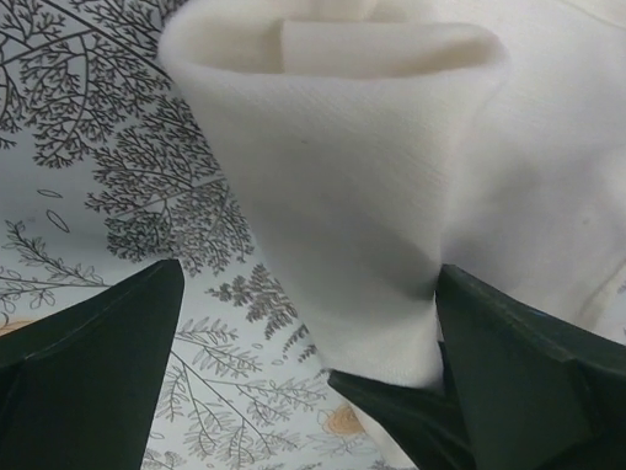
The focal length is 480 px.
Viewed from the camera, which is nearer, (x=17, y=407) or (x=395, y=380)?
(x=17, y=407)

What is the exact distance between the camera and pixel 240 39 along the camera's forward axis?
4.55 inches

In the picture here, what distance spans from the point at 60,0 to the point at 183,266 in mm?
86

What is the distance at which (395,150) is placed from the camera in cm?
12.8

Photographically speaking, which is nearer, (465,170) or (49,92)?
(49,92)

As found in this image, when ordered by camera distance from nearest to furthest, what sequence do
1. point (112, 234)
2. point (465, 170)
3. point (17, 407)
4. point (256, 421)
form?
point (17, 407) → point (112, 234) → point (465, 170) → point (256, 421)

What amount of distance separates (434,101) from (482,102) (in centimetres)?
2.0

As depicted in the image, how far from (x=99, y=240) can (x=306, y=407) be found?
14.5cm

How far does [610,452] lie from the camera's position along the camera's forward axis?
0.214 feet

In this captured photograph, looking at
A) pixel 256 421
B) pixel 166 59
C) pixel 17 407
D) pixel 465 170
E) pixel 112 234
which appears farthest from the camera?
pixel 256 421

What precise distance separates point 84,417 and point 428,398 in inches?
4.72

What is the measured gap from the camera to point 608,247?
0.738 feet

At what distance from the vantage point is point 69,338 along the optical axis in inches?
3.43

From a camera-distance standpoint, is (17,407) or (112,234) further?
(112,234)

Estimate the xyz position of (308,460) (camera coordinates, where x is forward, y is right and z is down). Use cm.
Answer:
(28.6, -0.3, 13.2)

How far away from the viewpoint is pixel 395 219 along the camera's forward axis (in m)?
0.142

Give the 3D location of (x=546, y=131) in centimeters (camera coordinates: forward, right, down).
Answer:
(16.1, 7.9, -3.5)

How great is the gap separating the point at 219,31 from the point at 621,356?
10.5 cm

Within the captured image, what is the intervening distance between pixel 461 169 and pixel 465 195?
12 mm

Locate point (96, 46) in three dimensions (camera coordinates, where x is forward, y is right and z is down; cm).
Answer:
(10.9, -5.0, -4.4)

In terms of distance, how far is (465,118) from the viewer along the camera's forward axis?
5.25 inches

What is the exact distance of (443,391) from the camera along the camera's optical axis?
18.0 cm

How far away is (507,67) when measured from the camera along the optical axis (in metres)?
0.137
